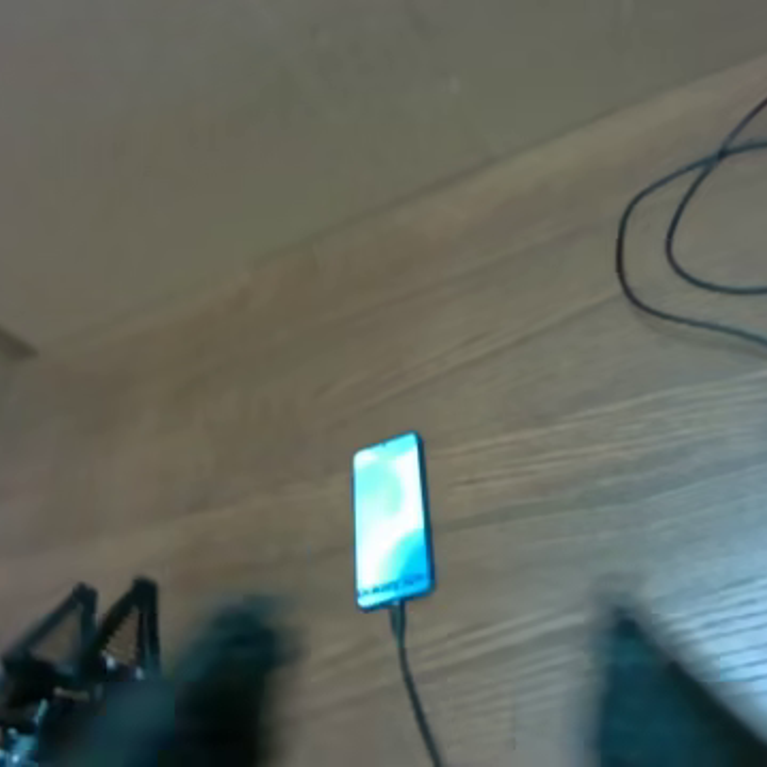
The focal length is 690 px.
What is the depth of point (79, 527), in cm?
85.0
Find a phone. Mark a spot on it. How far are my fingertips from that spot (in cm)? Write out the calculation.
Where the fingertips would meet: at (439, 634), depth ≈ 9.5 cm
Phone: at (393, 546), depth ≈ 62.0 cm
Ahead = object depth - fingertip depth = 62.0 - 9.5 = 52.5 cm
Right of the fingertips ≈ -4.3 cm
Down from the fingertips ≈ 11.4 cm
Distance = √(ahead² + right² + down²) = √(52.5² + (-4.3)² + 11.4²) = 53.9 cm
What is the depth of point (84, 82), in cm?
75.8
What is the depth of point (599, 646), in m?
0.504
